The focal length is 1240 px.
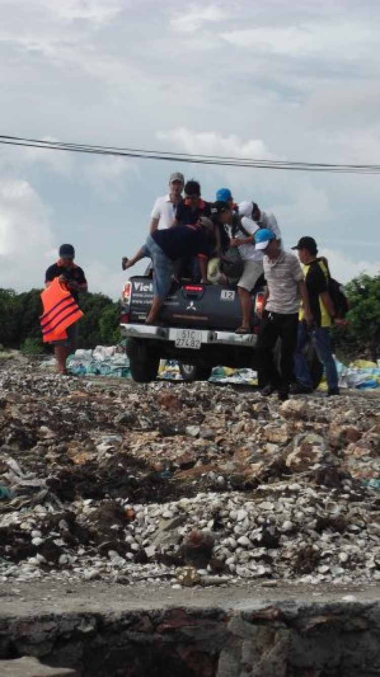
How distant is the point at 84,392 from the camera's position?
42.2ft

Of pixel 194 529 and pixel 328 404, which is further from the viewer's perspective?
pixel 328 404

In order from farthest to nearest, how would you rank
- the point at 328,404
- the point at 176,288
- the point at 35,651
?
the point at 176,288 → the point at 328,404 → the point at 35,651

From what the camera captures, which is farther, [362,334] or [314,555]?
[362,334]

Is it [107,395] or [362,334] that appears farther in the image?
[362,334]

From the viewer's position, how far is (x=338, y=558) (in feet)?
18.7

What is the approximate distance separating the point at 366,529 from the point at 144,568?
1.22 m

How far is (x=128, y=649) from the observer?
4637mm

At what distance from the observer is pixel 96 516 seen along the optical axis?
20.4ft

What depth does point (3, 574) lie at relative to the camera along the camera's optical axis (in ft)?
17.2

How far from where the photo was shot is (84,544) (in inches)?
228

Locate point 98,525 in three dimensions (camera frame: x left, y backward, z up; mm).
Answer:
(449, -6070, -919)

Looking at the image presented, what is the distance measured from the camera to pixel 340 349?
135 feet

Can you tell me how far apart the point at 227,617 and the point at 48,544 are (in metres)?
1.19

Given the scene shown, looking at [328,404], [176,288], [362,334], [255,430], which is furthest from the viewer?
[362,334]

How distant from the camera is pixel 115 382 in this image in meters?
16.0

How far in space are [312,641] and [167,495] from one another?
2208 mm

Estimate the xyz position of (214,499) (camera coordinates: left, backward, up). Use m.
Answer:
(-0.13, -6.32, -0.82)

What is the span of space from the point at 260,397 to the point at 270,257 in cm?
151

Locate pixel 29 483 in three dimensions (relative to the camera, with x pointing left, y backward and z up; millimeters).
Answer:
(857, -6609, -776)

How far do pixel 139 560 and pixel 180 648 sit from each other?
1042 mm

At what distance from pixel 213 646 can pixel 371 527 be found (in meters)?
1.66

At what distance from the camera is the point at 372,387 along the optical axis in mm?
18266
